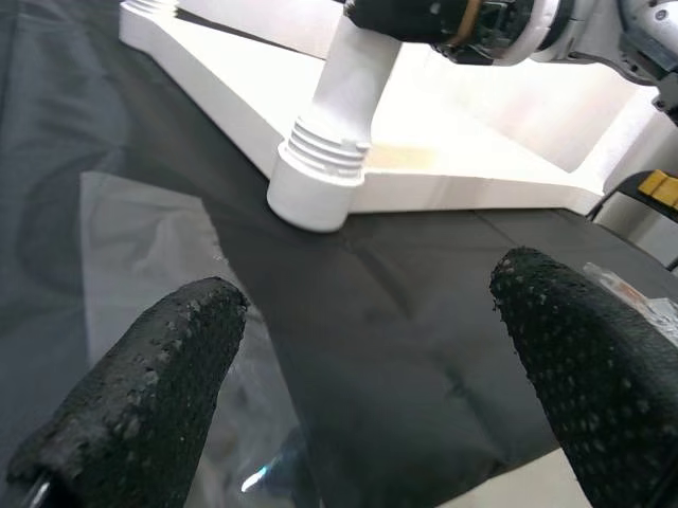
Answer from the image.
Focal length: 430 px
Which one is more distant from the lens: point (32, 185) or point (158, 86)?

point (158, 86)

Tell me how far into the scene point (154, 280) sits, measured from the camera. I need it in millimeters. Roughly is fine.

177 mm

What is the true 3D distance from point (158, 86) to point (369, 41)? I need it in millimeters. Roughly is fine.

214 mm

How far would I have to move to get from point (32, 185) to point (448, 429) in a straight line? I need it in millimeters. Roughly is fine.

214 mm

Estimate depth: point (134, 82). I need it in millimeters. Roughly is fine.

347 mm

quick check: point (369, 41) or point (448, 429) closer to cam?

point (448, 429)

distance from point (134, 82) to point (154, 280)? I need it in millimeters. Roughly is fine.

244 mm

